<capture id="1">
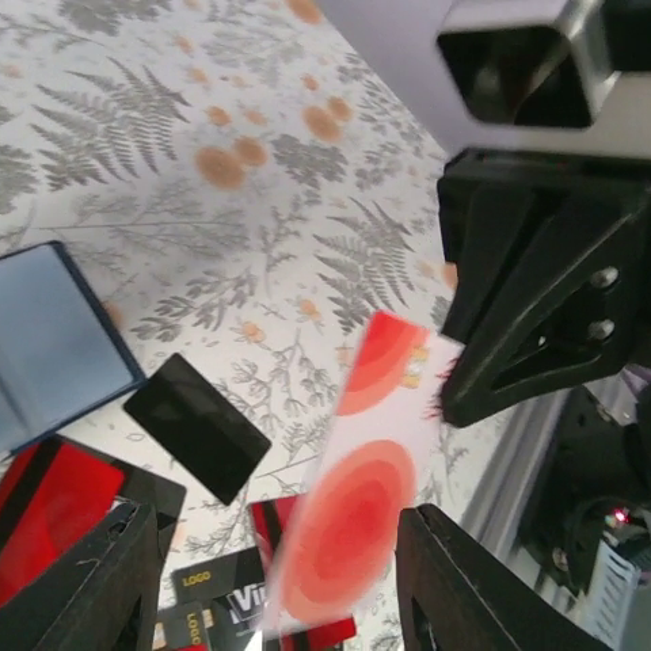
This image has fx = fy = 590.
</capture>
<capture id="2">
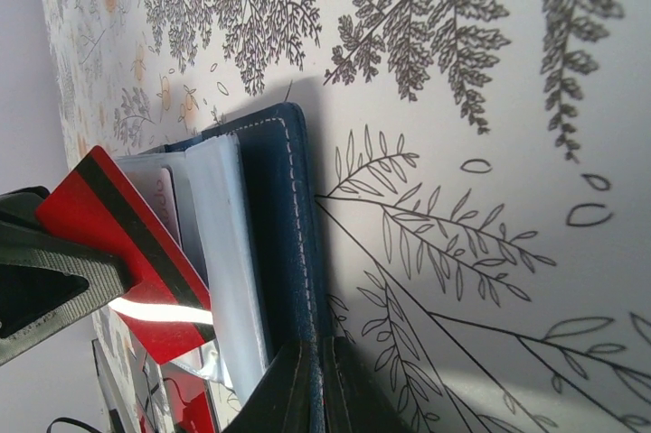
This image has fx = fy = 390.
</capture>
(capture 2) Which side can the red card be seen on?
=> left
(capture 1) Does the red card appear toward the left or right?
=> left
